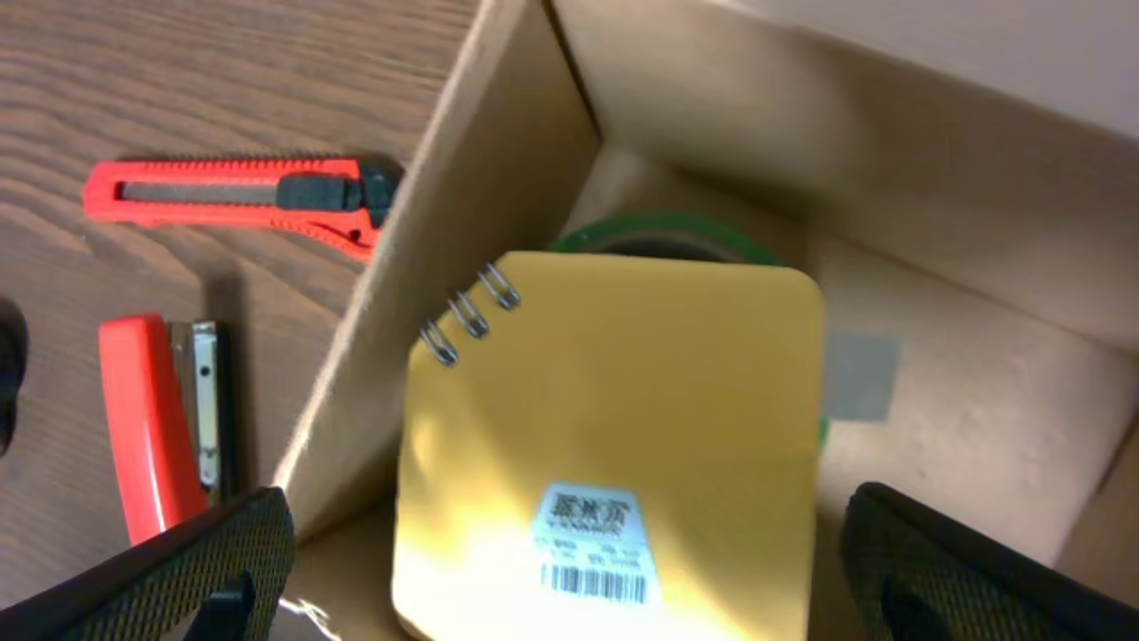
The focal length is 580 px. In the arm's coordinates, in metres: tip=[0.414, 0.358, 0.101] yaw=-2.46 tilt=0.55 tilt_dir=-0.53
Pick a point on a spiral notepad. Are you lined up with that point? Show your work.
Spiral notepad: pixel (613, 465)
Where the gripper would land: (579, 508)
Gap right in the image ≈ 0.006 m
Gap up in the image ≈ 0.008 m
Image right, in the arm's axes = (cos(yaw), sin(yaw)) = (cos(-2.46), sin(-2.46)) = (-0.777, -0.630)
Image up, in the arm's axes = (-sin(yaw), cos(yaw)) = (0.630, -0.777)
Move = gap right * image right + gap up * image up = 0.006 * (-0.777, -0.630) + 0.008 * (0.630, -0.777) = (0.000, -0.010) m
Goal = tip + move = (0.414, 0.358) + (0.000, -0.010) = (0.414, 0.348) m
Distance to move = sqrt(0.000^2 + (-0.010)^2) = 0.010 m
Lined up (within 0.02 m)? 0.010 < 0.02, so yes
